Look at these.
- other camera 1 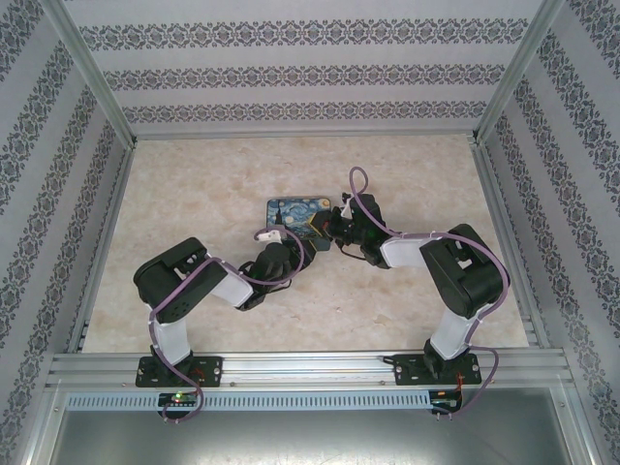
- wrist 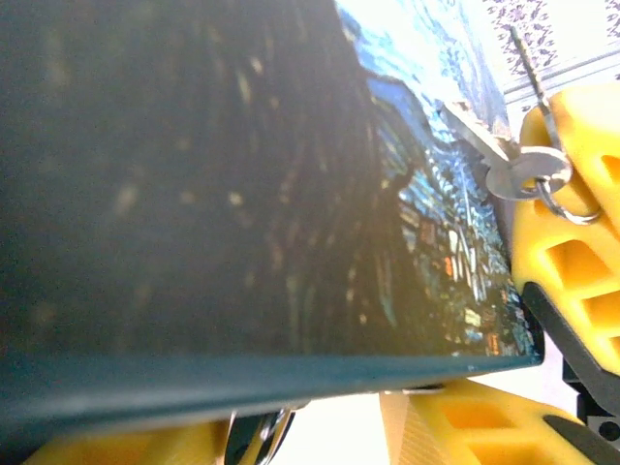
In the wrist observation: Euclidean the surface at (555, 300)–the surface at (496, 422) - 33 millimeters.
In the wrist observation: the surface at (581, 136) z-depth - 67 millimeters.
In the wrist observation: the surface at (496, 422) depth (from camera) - 67 millimeters.
